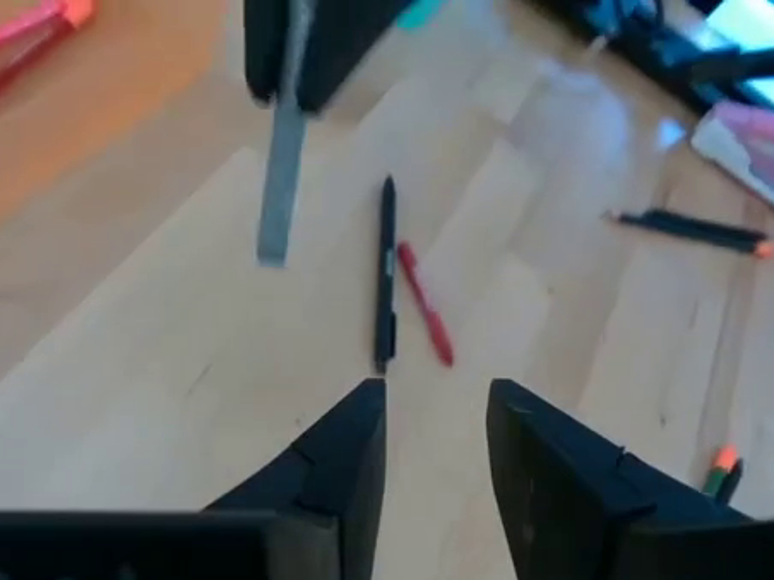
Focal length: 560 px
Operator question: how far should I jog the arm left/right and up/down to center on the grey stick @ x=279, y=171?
3.8cm to the left, 4.1cm up

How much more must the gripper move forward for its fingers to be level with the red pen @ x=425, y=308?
~24.3cm

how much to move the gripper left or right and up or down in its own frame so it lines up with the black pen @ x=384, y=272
1.4cm to the left, 4.2cm down

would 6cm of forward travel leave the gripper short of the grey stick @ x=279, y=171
no

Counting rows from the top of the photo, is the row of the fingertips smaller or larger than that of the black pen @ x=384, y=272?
larger

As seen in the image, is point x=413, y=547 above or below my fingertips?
below

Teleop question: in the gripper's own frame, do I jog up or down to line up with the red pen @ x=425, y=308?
down

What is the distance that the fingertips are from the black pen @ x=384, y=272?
~25.2cm

